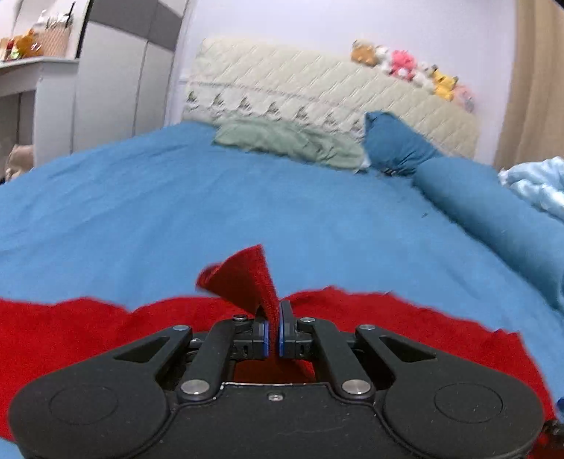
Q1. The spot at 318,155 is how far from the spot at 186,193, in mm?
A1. roughly 666 millimeters

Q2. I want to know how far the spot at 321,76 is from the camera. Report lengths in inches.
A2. Estimated at 48.0 inches.

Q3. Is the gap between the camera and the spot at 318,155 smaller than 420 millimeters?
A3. No.

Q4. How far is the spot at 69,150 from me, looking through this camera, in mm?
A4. I'd say 696 millimeters.

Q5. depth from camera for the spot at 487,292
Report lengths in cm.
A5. Depth: 36.0 centimeters.

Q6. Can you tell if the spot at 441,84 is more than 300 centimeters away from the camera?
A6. No.

